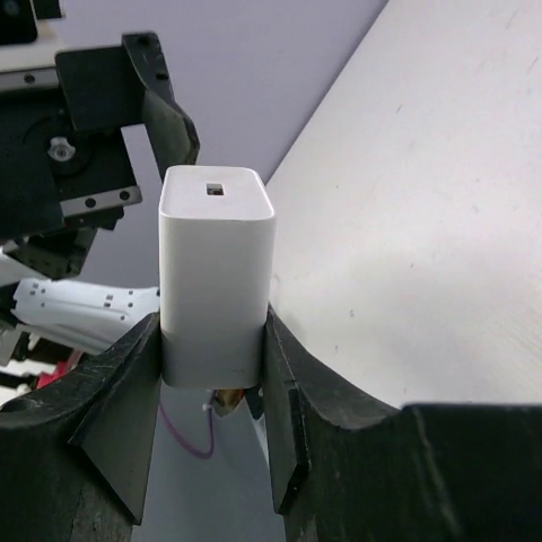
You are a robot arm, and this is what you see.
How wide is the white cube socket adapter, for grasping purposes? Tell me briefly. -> Side to side, the width of the white cube socket adapter is about 3.0 centimeters.
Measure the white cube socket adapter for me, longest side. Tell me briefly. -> The longest measurement of the white cube socket adapter is around 6.9 centimeters.
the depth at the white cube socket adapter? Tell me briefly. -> Measured from the camera, the white cube socket adapter is 11.1 centimeters away.
